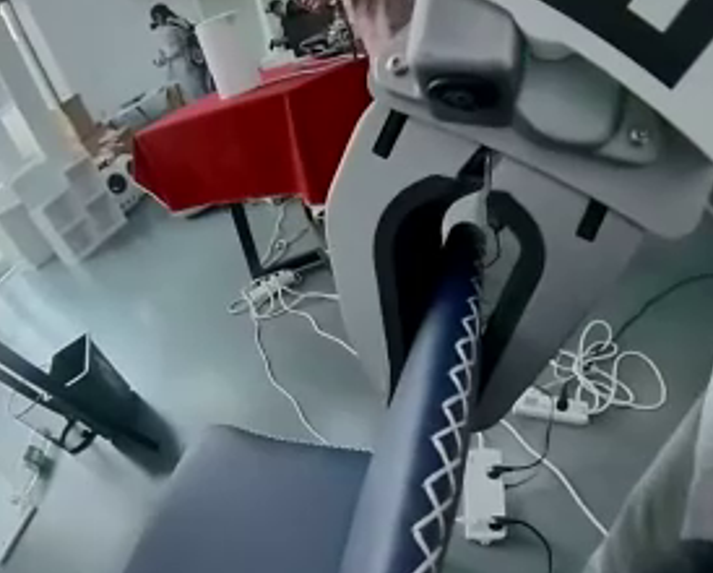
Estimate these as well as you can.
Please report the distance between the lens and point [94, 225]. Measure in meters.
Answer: About 2.910 meters
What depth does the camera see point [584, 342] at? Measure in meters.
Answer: About 1.107 meters
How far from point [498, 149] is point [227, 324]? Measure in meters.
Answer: About 1.633 meters
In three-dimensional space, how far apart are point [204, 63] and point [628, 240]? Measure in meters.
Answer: About 4.270 meters
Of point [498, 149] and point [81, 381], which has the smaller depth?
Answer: Point [498, 149]
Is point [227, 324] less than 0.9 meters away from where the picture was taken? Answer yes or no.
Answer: No
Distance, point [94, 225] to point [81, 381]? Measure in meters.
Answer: About 2.323 meters
